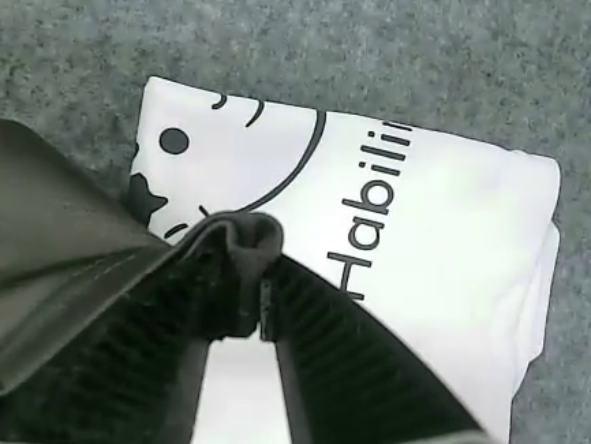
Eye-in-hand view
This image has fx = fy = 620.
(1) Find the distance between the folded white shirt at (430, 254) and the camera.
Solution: Approximately 24.2 centimetres.
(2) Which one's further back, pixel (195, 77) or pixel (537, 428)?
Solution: Pixel (537, 428).
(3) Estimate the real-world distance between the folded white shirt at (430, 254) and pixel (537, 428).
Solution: Approximately 10.5 centimetres.
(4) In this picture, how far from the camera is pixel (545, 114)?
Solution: Approximately 26.4 centimetres.
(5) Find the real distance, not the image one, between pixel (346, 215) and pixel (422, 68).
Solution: Approximately 7.0 centimetres.
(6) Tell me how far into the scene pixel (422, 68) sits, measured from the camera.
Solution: Approximately 25.2 centimetres.
